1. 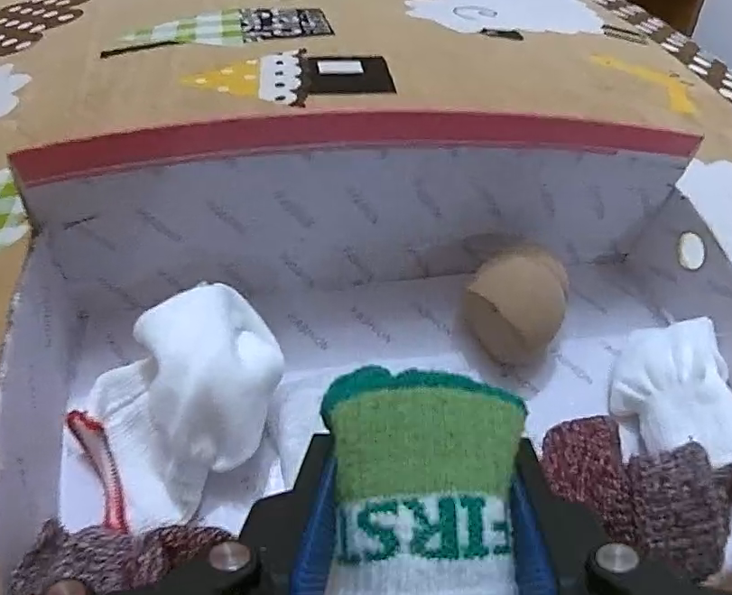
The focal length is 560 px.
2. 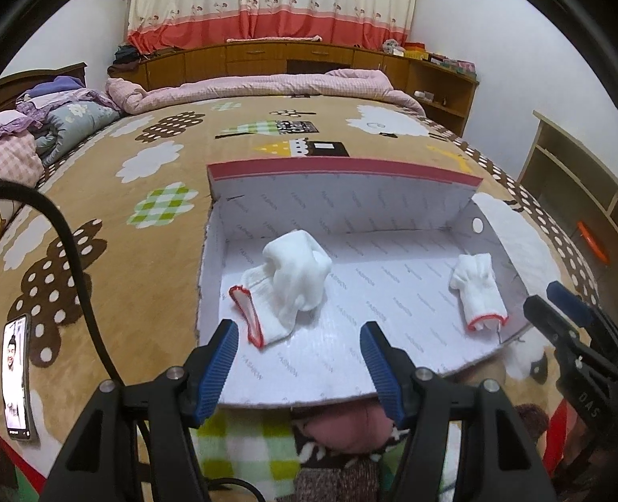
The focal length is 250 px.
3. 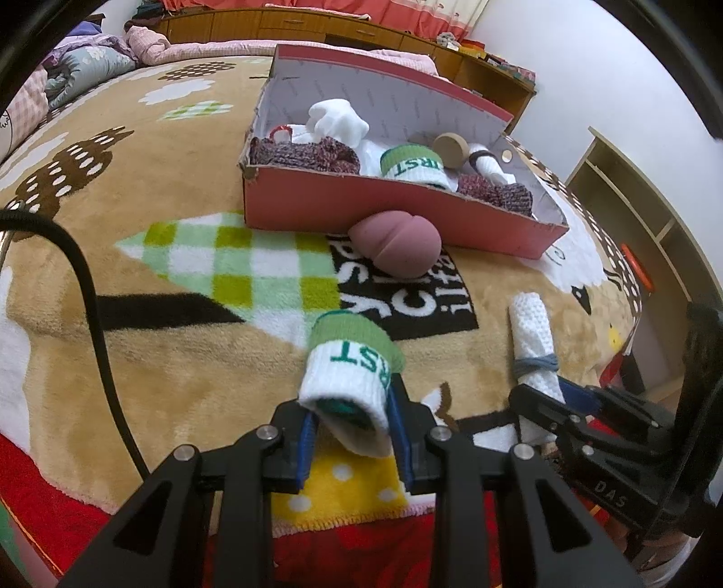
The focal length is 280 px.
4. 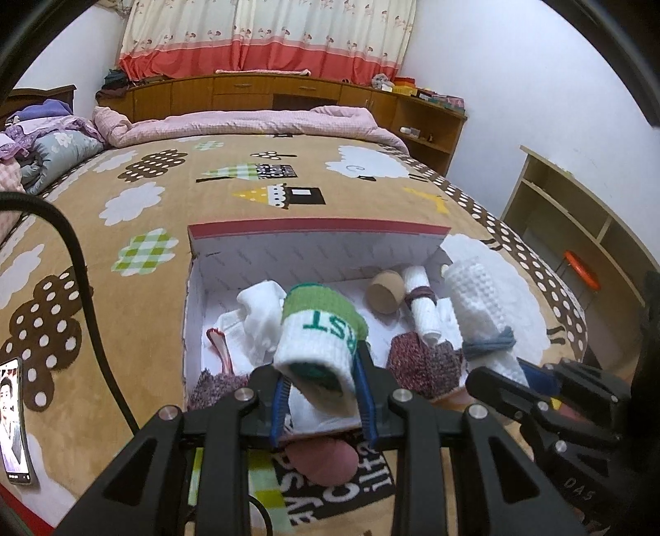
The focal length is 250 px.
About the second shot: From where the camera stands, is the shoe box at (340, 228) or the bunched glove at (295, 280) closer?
the bunched glove
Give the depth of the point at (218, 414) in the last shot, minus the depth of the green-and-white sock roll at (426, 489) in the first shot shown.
-2.8 centimeters
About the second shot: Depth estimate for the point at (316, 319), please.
about 19.2 centimeters
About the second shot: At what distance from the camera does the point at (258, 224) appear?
about 23.2 centimeters
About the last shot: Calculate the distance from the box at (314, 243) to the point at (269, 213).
about 21.0 centimeters
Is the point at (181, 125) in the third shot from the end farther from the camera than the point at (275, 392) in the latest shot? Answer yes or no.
yes
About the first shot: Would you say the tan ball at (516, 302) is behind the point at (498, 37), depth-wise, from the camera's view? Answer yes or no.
no
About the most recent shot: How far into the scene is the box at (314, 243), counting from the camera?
about 24.3 centimeters
